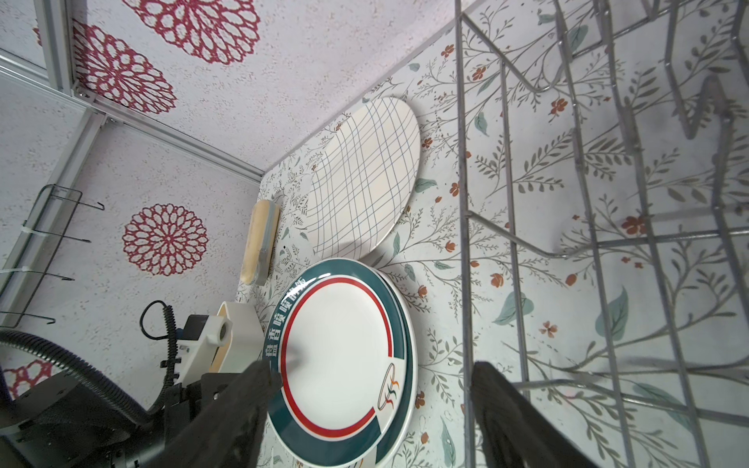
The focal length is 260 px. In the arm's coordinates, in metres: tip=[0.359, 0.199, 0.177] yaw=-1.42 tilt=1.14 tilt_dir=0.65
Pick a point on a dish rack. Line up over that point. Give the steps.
Dish rack: at (595, 245)
Going straight down, the gripper lands at: (535, 376)
Error right in the image ≈ 0.064 m
Error up in the image ≈ 0.075 m
Image right, in the arm's axes = (cos(yaw), sin(yaw)) = (cos(-1.42), sin(-1.42)) = (0.150, -0.989)
Image up, in the arm's axes = (-sin(yaw), cos(yaw)) = (0.989, 0.150)
Move = error right * image right + error up * image up = 0.064 * (0.150, -0.989) + 0.075 * (0.989, 0.150) = (0.084, -0.052) m
Target = tip + move = (0.359, 0.199) + (0.084, -0.052) = (0.443, 0.147) m
Length of the move = sqrt(0.084^2 + (-0.052)^2) = 0.099 m
Lined up to begin with (within 0.02 m)? 0.099 >= 0.02, so no
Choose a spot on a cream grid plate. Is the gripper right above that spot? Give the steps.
Cream grid plate: at (364, 182)
Going straight down, the gripper lands at: (535, 376)
Error right in the image ≈ -0.174 m
Error up in the image ≈ 0.248 m
Image right, in the arm's axes = (cos(yaw), sin(yaw)) = (cos(-1.42), sin(-1.42)) = (0.150, -0.989)
Image up, in the arm's axes = (-sin(yaw), cos(yaw)) = (0.989, 0.150)
Move = error right * image right + error up * image up = -0.174 * (0.150, -0.989) + 0.248 * (0.989, 0.150) = (0.219, 0.209) m
Target = tip + move = (0.359, 0.199) + (0.219, 0.209) = (0.578, 0.408) m
Length of the move = sqrt(0.219^2 + 0.209^2) = 0.303 m
Lined up (within 0.02 m)? 0.303 >= 0.02, so no
